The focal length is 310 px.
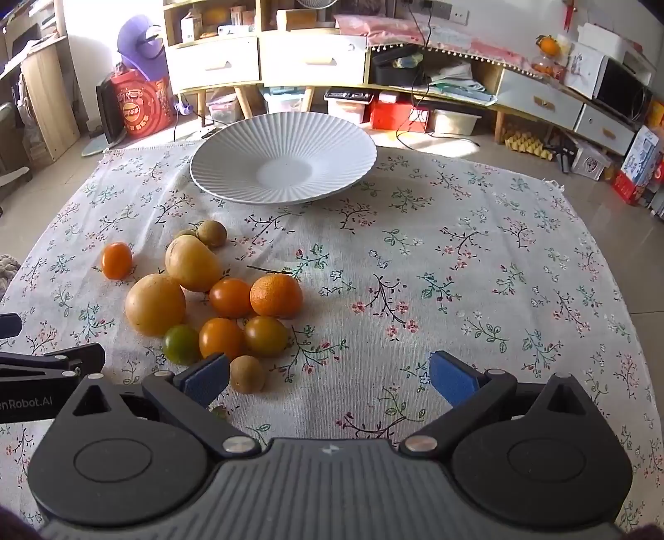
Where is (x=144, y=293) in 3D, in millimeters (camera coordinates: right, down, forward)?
(-135, 9, 197)

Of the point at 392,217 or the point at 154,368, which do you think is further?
the point at 392,217

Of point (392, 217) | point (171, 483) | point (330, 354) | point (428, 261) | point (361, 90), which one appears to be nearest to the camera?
point (171, 483)

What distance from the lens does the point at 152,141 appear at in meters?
1.06

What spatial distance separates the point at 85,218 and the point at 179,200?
0.15m

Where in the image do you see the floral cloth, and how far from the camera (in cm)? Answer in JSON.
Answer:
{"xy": [456, 270], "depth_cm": 26.8}

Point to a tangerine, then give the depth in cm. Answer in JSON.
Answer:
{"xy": [275, 296], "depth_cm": 21.2}

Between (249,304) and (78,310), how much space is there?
177 mm

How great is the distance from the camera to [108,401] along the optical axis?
2.38 inches

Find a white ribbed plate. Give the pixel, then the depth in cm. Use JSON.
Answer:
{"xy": [233, 165], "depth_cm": 33.2}

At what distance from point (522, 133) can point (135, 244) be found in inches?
61.79

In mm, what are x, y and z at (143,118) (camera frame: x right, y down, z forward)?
(-826, -727, 1050)

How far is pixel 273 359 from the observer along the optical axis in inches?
8.22

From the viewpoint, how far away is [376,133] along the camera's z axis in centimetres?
110.2

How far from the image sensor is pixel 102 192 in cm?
33.0

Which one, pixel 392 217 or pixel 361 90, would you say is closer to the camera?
pixel 392 217

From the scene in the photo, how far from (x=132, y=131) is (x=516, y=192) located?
4.875 ft

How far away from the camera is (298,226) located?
0.28 meters

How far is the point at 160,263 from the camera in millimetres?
260

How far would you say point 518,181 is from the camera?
382 millimetres
